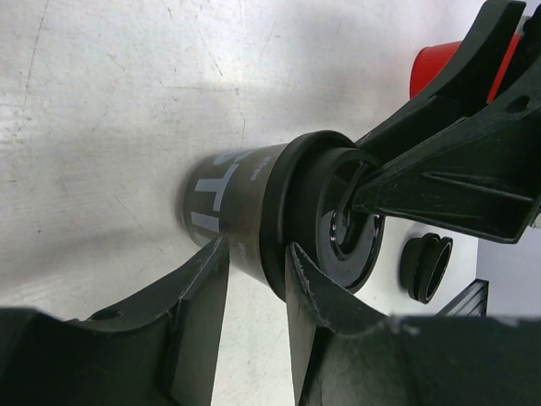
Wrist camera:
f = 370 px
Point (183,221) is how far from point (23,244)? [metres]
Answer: 0.086 meters
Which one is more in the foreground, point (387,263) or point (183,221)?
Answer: point (183,221)
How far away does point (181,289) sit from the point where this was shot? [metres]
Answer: 0.091 meters
